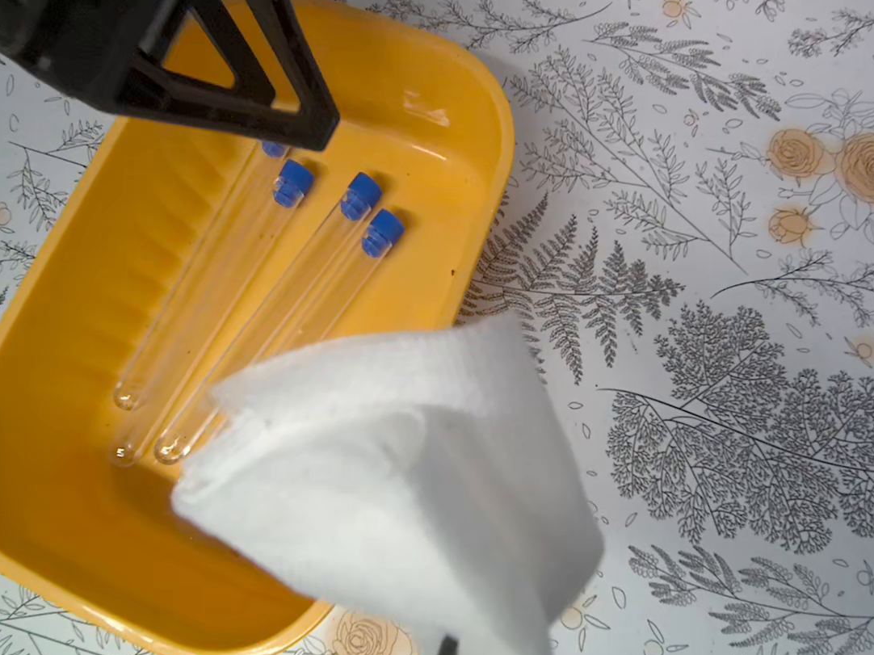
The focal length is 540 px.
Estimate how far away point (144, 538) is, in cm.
24.3
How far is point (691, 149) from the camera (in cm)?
28.9
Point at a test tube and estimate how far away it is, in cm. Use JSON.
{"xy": [181, 337], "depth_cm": 27.0}
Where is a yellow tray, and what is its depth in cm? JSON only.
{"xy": [68, 522], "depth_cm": 22.3}
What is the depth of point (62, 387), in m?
0.235
